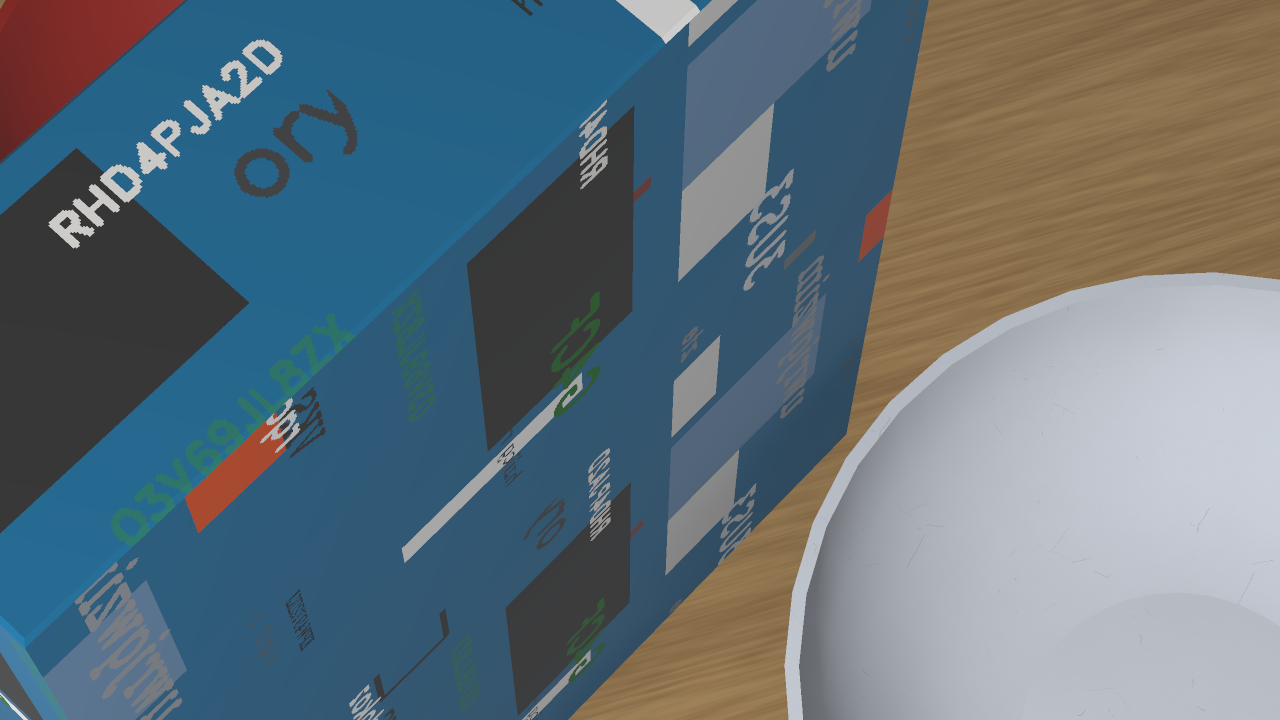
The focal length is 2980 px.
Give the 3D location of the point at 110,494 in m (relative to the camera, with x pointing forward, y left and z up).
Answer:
(0.398, 0.071, -0.018)

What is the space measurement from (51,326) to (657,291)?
5.05 inches

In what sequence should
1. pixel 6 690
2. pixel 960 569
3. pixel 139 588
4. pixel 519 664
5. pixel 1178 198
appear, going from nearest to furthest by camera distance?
pixel 139 588, pixel 6 690, pixel 519 664, pixel 960 569, pixel 1178 198

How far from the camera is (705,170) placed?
1.575ft

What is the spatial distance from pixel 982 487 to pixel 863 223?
11.3cm

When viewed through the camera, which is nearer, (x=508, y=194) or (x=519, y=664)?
(x=508, y=194)

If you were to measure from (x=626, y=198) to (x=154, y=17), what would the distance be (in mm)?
300

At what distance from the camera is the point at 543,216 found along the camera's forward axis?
0.43m

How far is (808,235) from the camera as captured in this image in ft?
1.82

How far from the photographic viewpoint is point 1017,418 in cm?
67.1

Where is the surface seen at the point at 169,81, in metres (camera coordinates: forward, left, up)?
(0.422, 0.067, 0.039)

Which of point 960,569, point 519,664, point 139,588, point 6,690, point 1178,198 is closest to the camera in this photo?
point 139,588

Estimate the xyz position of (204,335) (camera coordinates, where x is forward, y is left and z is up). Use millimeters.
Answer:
(407, 59, 3)

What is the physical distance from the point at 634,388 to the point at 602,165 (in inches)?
3.93

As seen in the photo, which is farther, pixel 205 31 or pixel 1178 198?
pixel 1178 198

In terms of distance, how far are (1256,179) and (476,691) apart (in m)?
0.25

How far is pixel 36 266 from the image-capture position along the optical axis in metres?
0.41

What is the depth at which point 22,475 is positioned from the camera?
39.9cm

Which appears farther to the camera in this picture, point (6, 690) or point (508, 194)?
point (6, 690)

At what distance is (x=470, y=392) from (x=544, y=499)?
77mm

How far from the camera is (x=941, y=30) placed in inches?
29.31

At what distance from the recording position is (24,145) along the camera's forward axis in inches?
16.46

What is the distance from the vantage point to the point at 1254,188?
728 mm
